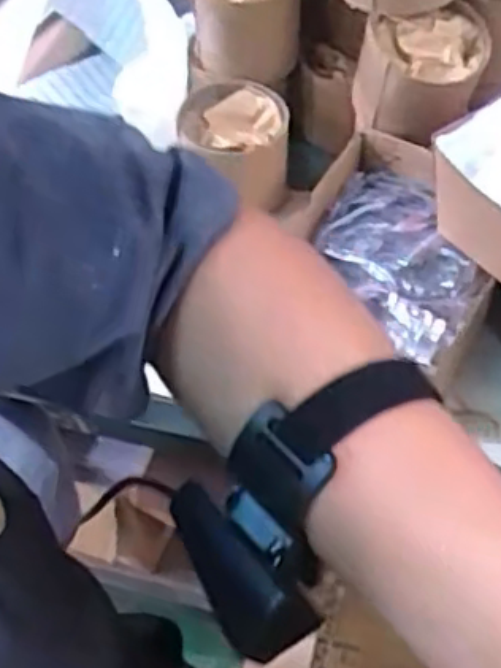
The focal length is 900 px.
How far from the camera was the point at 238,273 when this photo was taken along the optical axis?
0.326 meters

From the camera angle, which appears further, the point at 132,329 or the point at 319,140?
the point at 319,140

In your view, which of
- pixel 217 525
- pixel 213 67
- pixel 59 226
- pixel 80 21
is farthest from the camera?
pixel 80 21

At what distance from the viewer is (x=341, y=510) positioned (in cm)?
29.0

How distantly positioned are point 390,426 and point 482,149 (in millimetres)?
381

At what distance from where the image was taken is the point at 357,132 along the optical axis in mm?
735

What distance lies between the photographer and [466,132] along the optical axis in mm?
618

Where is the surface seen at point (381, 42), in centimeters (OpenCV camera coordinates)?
(10.0, -22.1, 68.6)

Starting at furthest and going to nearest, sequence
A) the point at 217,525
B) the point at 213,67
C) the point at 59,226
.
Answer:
the point at 213,67, the point at 217,525, the point at 59,226

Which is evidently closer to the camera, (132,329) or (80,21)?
(132,329)

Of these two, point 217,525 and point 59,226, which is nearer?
point 59,226

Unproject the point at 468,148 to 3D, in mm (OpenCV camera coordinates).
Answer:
(150, -127, 616)

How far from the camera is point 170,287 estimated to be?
34.2 centimetres

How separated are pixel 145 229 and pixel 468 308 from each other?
37.1 cm

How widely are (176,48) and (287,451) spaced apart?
27.81 inches

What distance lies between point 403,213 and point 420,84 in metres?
0.095

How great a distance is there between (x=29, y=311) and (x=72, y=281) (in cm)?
1.7

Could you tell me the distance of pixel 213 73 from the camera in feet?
2.581

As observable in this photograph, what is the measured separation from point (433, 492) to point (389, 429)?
0.025 m

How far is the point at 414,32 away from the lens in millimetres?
683

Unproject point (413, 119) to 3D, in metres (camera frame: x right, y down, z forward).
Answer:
(0.126, -0.165, 0.698)

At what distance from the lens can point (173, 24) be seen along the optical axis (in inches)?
35.78

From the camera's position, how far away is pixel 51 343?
30.9 cm
